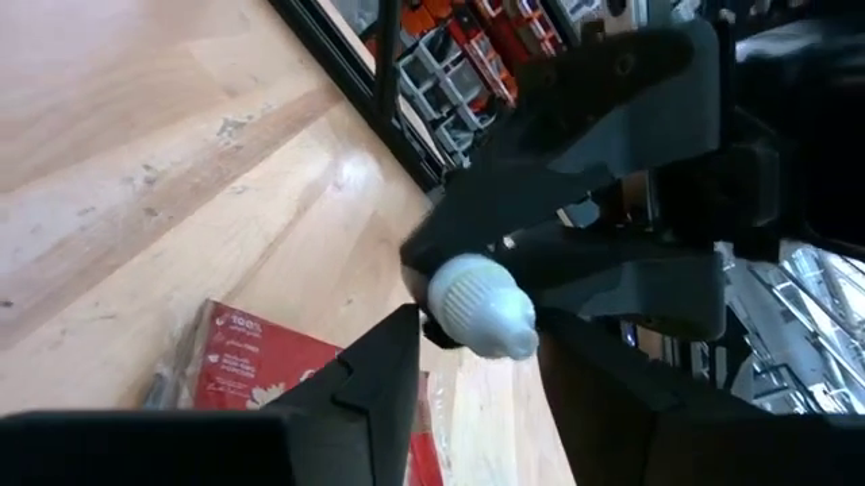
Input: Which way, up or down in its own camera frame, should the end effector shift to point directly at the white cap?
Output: Up
